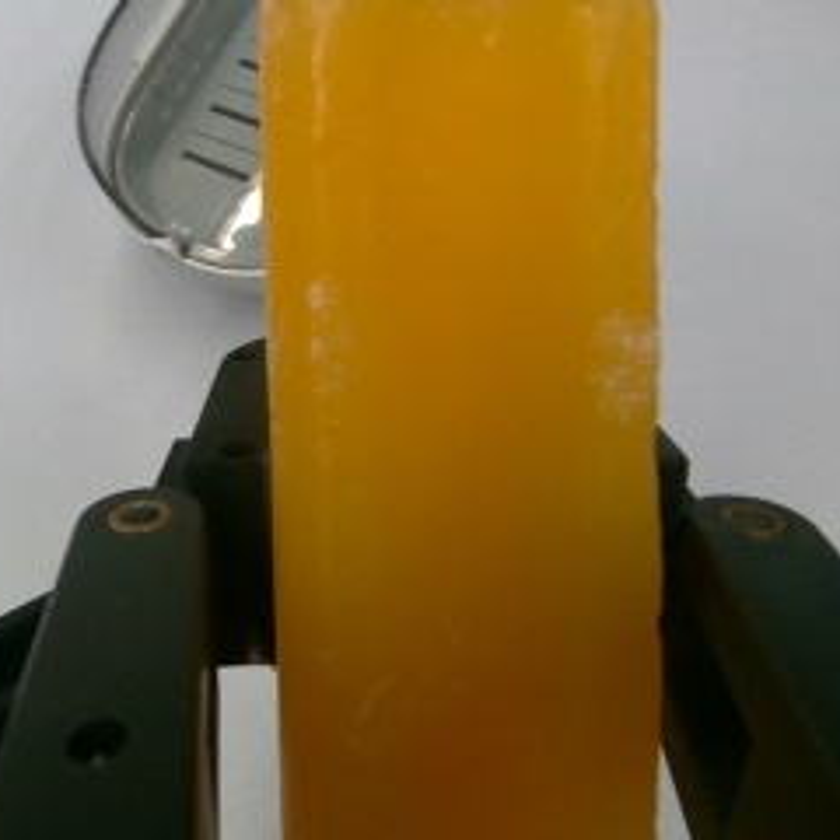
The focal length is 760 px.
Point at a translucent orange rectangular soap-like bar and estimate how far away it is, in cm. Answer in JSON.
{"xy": [463, 110], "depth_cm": 6.9}
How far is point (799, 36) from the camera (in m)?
0.247
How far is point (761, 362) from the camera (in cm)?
23.5
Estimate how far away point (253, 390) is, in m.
0.103
